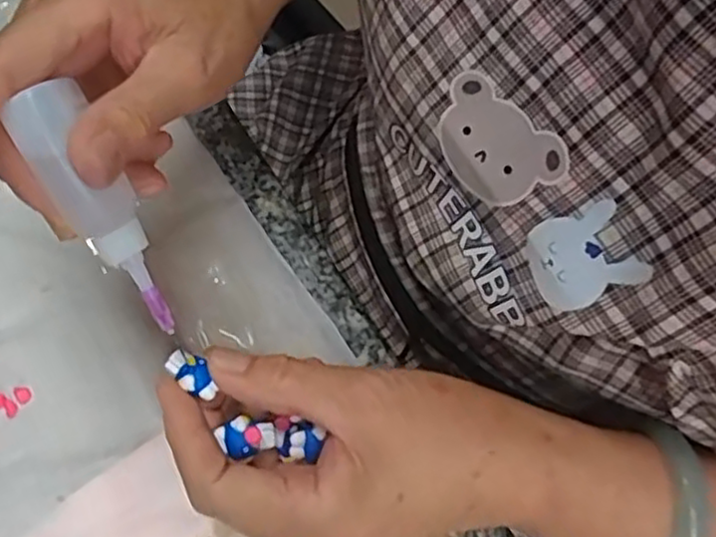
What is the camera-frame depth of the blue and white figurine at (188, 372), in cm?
25.4
